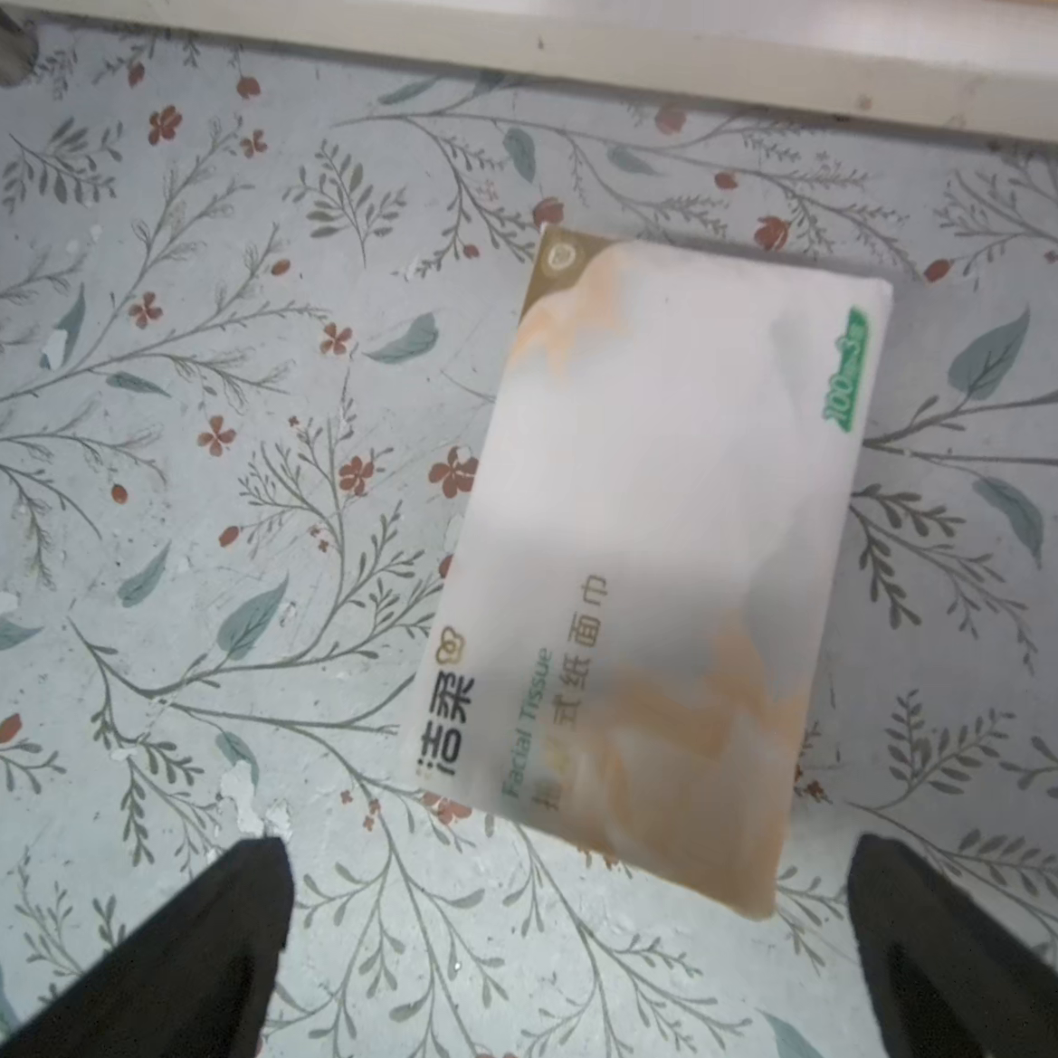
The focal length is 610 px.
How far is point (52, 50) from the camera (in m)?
0.28
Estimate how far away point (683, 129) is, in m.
0.22
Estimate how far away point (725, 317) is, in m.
0.14
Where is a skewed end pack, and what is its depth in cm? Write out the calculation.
Position in the image: (608, 695)
Opposite edges: (581, 847), (696, 252)
Size in pixels = sqrt((696 - 581)**2 + (847 - 252)**2) = 606 px
Real size ~ 13.0 cm
Distance from the camera = focal length * real size / size in pixels = 610 * 13.0 / 606 = 13.1 cm
